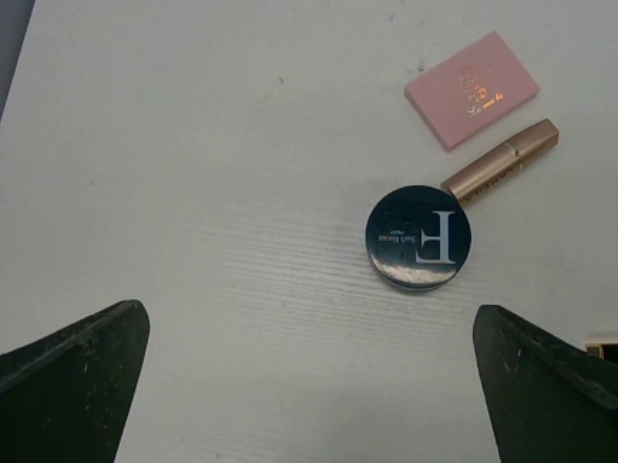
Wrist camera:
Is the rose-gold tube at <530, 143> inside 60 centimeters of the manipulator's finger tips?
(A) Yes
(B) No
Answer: A
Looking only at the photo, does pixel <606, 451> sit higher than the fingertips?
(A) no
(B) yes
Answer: A
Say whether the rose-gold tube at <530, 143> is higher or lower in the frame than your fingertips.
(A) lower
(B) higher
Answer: B
